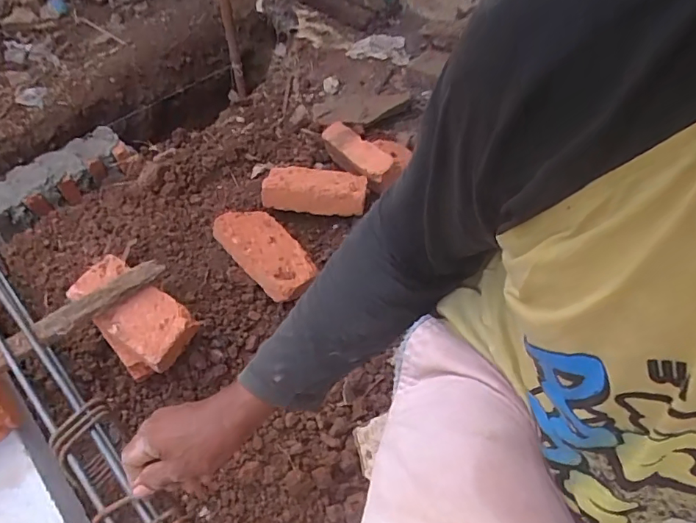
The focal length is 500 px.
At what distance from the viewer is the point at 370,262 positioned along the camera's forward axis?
41.2 centimetres

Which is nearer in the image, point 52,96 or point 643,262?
point 643,262

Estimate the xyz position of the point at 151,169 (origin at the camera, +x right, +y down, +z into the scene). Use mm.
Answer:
(-319, -148, 808)

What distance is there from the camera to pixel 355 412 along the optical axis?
69.3 centimetres

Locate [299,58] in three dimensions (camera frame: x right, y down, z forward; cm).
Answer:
(-13.0, -53.0, 134.8)

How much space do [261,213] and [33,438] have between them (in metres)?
0.41

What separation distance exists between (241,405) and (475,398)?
0.20 m

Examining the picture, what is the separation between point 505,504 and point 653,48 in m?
0.22

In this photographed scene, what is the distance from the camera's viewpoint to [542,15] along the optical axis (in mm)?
189

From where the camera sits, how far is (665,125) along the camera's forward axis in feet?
0.58

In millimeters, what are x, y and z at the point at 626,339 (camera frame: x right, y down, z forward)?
(112, 32, 208)

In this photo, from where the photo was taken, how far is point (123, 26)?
5.039ft

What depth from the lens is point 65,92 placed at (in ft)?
4.55

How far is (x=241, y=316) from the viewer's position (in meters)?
0.71

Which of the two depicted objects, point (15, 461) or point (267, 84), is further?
point (267, 84)

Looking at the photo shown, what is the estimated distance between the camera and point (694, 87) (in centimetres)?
16.9

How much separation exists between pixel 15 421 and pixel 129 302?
7.15 inches

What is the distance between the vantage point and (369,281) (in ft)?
1.37

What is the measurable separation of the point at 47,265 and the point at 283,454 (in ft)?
1.62

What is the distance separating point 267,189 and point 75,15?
123.2 cm

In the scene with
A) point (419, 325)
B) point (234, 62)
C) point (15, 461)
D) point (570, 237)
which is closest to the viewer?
point (570, 237)

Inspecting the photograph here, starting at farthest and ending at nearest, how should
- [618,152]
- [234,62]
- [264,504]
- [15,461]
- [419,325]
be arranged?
[234,62]
[264,504]
[15,461]
[419,325]
[618,152]

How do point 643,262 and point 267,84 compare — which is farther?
point 267,84
